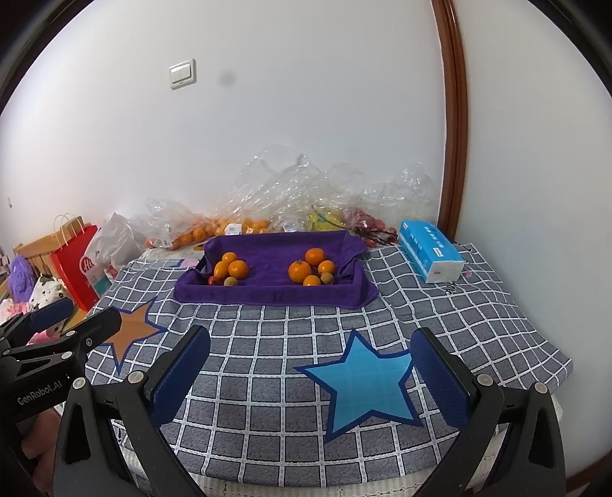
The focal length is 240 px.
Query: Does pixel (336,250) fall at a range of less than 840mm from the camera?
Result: Yes
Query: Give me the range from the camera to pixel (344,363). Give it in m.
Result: I'd say 0.293m.
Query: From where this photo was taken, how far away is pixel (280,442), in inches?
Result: 8.1in or so.
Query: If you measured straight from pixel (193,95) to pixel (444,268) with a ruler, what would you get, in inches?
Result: They're about 30.8in apart.
